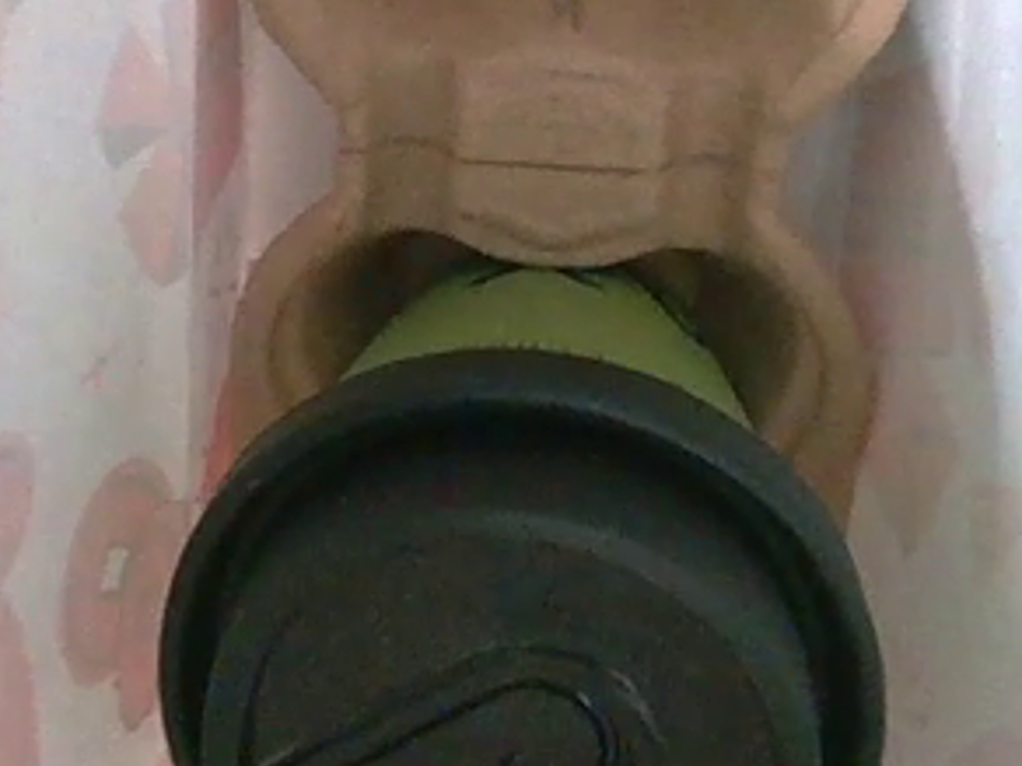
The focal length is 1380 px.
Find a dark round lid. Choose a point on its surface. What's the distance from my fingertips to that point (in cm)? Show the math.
Where the fingertips would meet: at (428, 725), depth ≈ 9.3 cm
Dark round lid: at (523, 676), depth ≈ 14.9 cm
Ahead = object depth - fingertip depth = 14.9 - 9.3 = 5.6 cm
Right of the fingertips ≈ 1.1 cm
Down from the fingertips ≈ 1.6 cm
Straight-line distance = √(ahead² + right² + down²) = √(5.6² + 1.1² + 1.6²) = 5.9 cm
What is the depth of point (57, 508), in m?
0.185
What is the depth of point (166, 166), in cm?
21.3
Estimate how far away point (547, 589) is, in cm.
14.7
